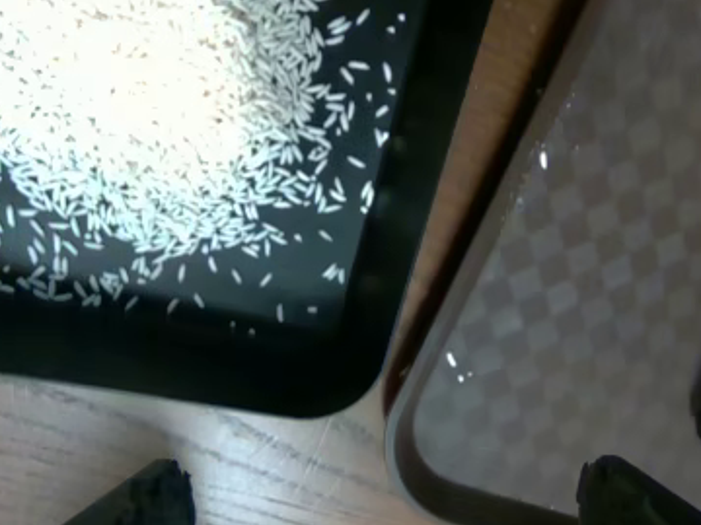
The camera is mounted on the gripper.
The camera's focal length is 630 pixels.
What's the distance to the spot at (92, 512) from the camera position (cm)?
7.6
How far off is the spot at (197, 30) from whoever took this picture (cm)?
20.6
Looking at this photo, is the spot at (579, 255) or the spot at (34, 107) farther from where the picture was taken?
spot at (579, 255)
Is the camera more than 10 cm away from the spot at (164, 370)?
yep
